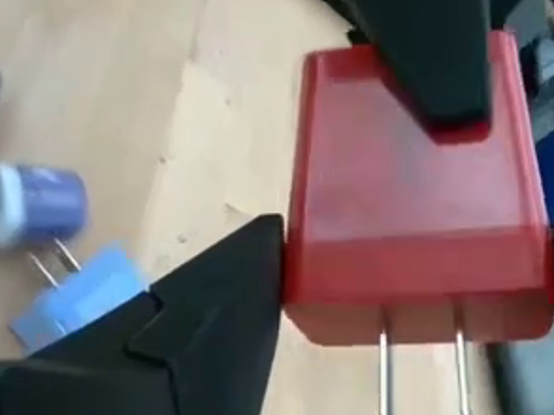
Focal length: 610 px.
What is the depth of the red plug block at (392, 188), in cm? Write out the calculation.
Real size ≈ 4.1 cm
Endpoints: (292, 191), (539, 186)
Size in the image = √((539 - 292)² + (191 - 186)²) = 247 px
Depth = focal length · real size / size in the image = 610 · 4.1 / 247 = 10.1 cm
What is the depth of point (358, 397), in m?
0.359
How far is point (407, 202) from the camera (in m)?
0.101
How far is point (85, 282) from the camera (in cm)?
24.0
